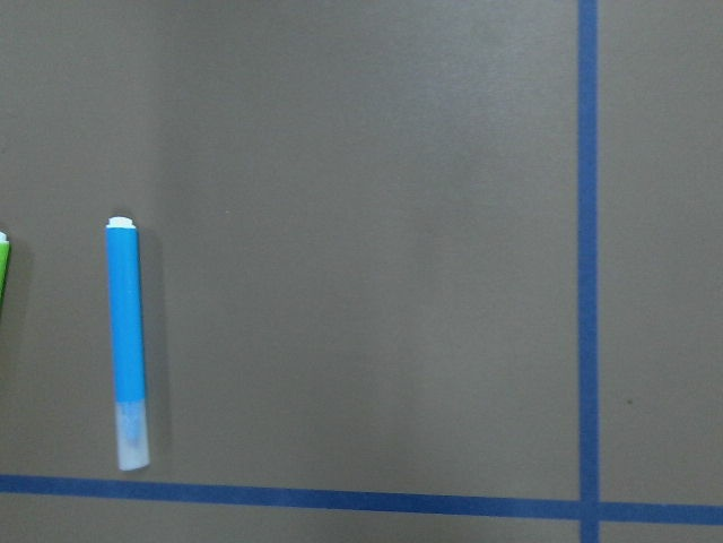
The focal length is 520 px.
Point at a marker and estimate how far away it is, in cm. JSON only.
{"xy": [121, 234], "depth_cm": 28.0}
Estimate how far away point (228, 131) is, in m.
0.290
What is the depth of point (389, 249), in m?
0.282
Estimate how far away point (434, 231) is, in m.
0.281
